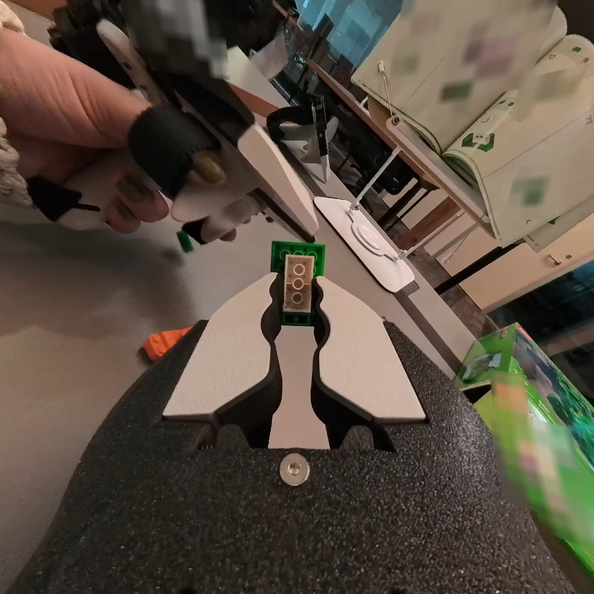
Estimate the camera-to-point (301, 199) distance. I'd estimate 4.9 inches.
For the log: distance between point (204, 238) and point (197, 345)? Somewhere around 4.4 inches.
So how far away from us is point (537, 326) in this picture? Point (537, 326) sits about 116.9 inches away.
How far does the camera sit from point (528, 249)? The depth is 113.6 inches.
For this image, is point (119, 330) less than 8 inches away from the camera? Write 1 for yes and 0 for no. 1
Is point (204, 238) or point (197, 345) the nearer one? Point (197, 345).
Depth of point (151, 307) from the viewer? About 6.9 inches.
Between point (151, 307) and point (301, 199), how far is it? ~5.1 inches
